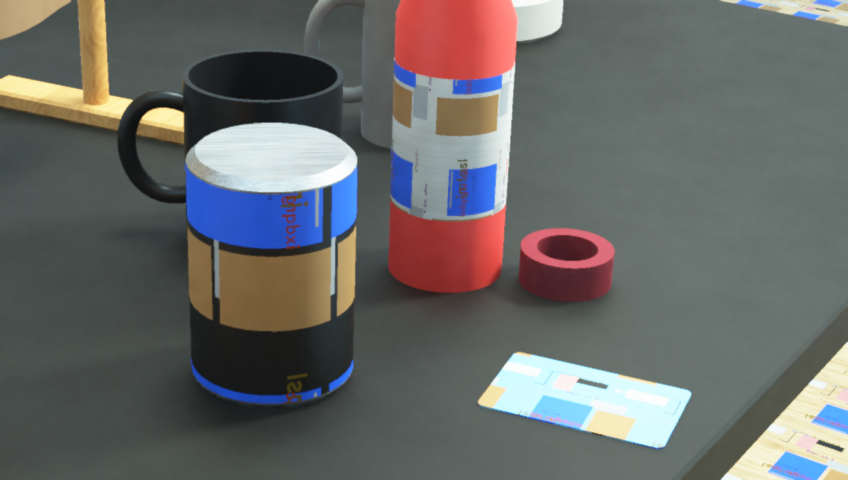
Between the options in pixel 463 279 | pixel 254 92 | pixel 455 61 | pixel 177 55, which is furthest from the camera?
pixel 177 55

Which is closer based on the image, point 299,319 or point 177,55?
point 299,319

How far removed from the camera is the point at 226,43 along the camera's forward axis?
1166 mm

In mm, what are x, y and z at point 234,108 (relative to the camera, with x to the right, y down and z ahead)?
(-95, -66, 788)

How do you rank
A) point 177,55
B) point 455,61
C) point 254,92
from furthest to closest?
point 177,55
point 254,92
point 455,61

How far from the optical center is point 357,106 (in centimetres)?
105.4

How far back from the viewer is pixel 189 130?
2.672 ft

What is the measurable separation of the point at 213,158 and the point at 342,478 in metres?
0.146

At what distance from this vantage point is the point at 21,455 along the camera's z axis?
2.154ft

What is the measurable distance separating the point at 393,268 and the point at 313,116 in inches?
3.54

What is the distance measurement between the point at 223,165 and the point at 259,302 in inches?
2.37

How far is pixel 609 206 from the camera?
3.007 feet

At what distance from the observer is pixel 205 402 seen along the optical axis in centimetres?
70.1

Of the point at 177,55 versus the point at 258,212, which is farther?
the point at 177,55

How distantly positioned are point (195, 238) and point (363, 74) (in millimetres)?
333

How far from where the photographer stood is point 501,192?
0.802 meters

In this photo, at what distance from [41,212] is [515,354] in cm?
29.6

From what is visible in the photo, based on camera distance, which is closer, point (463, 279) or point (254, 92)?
point (463, 279)

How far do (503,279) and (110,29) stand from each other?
0.490 metres

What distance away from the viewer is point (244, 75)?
33.92 inches

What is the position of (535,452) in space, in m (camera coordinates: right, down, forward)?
(0.048, 0.091, 0.673)

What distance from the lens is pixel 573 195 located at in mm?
929

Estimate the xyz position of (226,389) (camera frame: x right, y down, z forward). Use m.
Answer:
(-0.087, 0.066, 0.694)
